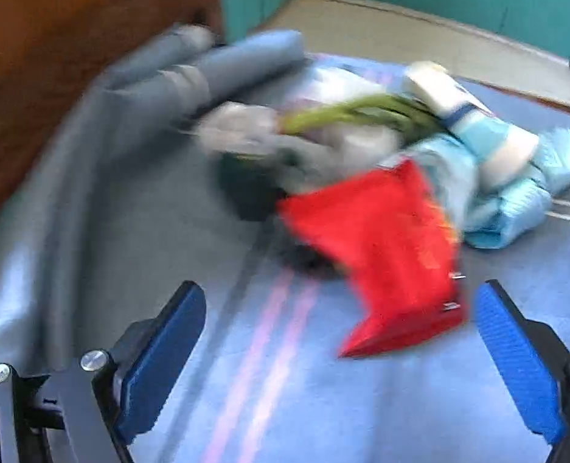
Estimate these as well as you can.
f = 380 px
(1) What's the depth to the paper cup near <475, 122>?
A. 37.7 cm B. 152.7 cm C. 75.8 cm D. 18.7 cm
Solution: D. 18.7 cm
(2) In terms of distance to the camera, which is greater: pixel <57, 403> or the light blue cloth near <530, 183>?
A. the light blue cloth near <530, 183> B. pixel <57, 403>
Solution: A. the light blue cloth near <530, 183>
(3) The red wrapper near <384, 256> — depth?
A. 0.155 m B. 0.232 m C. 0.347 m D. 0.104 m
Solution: A. 0.155 m
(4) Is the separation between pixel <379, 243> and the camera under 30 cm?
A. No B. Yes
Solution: B. Yes
